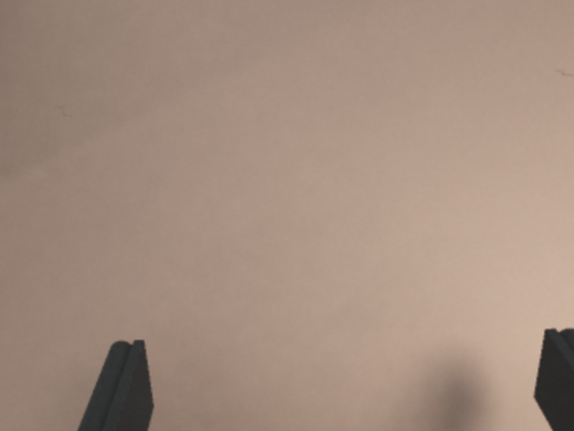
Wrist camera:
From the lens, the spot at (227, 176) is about 15.5 cm away.
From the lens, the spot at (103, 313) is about 14.5 cm away.
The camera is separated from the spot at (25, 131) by 15.8 cm.
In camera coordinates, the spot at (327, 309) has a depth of 14.6 cm.
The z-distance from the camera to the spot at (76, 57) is 16.4 cm.
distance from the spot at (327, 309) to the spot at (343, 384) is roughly 1.7 cm
